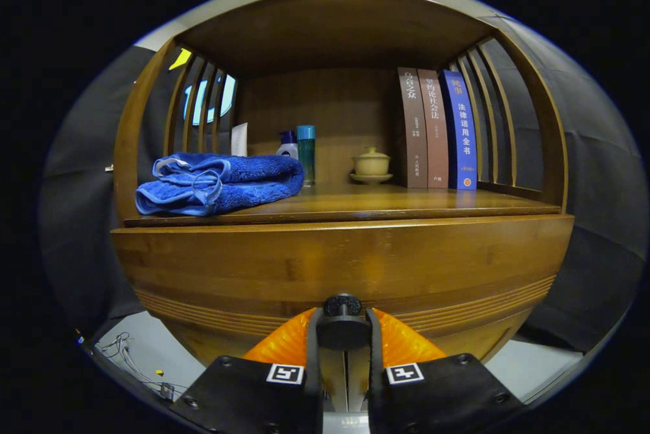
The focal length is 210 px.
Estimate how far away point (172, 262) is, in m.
0.137
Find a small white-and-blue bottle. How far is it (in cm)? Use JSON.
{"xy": [287, 145], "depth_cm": 40.9}
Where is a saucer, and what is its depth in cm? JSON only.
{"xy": [371, 180], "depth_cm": 39.4}
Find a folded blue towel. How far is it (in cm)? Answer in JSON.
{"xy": [220, 182], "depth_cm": 14.0}
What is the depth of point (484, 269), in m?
0.144
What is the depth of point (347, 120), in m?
0.440
